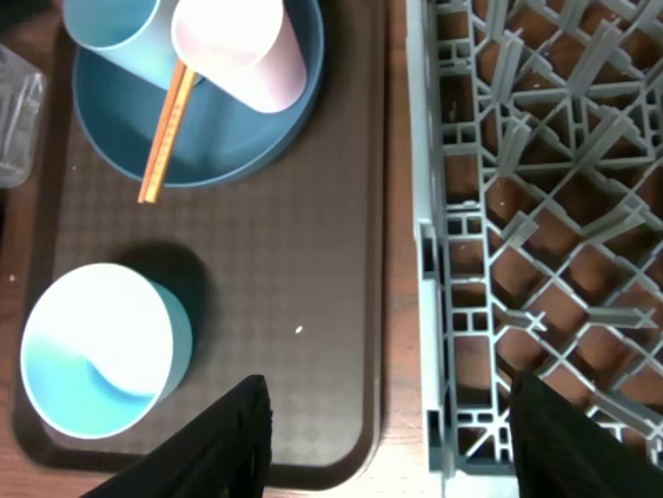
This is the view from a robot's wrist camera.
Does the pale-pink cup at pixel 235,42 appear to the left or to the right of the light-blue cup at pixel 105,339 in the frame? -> right
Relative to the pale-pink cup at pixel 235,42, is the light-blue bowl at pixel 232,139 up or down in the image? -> down
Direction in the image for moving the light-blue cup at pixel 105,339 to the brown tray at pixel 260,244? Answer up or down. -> up
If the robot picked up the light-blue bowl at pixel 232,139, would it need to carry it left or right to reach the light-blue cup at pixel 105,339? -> left
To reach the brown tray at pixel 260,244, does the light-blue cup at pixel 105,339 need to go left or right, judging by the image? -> right
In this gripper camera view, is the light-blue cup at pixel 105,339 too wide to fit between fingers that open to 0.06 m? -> yes
